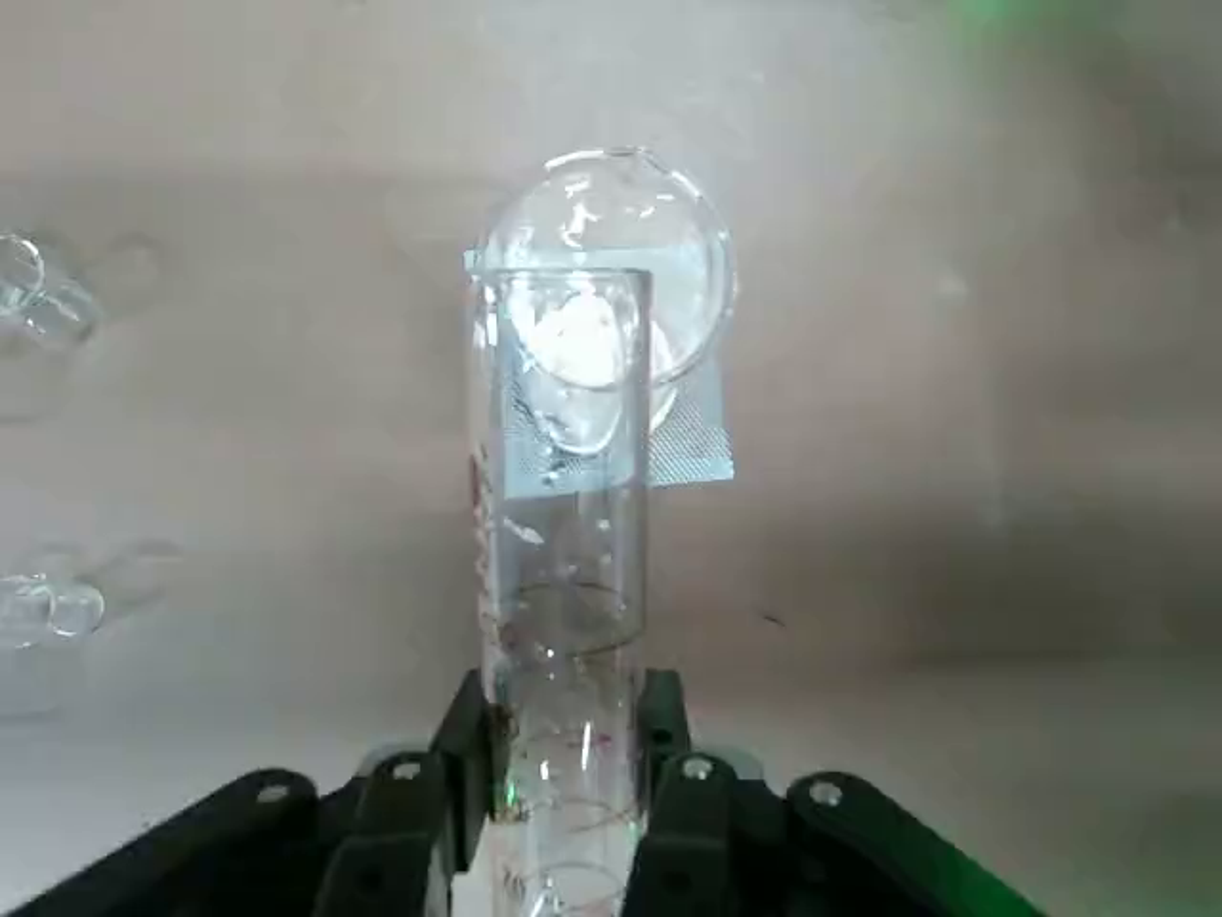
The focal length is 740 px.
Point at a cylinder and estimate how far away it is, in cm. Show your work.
Location: (558, 335)
Opposite edges: (480, 591), (644, 594)
Size in the image = sqrt((644 - 480)**2 + (594 - 591)**2) = 164 px
Actual size ~ 2.6 cm
Depth = focal length * actual size / size in the image = 740 * 2.6 / 164 = 11.7 cm
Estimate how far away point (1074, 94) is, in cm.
59.7
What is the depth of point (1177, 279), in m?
0.57
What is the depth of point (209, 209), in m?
0.50
